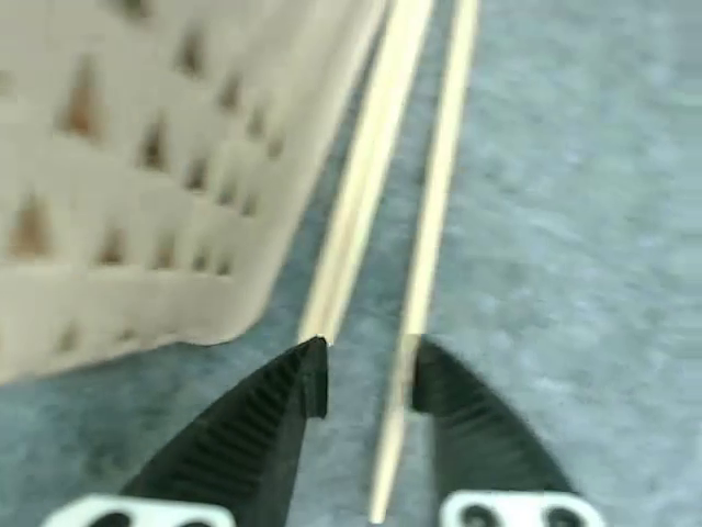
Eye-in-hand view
From the camera, how far is the single chopstick at (433, 220)? Answer in m. Leave out the unit.
0.153
Length of the straight line joining the single chopstick at (433, 220) and point (393, 48)? Answer in m. Leave out the unit.
0.057
Point (463, 416) or point (393, 48): which one is farther away from the camera?
point (393, 48)
Find the distance between point (374, 326) and point (346, 45). Answer in m. Leave out the unit.
0.089
Which is farther out, point (239, 450) or point (374, 326)?
point (374, 326)
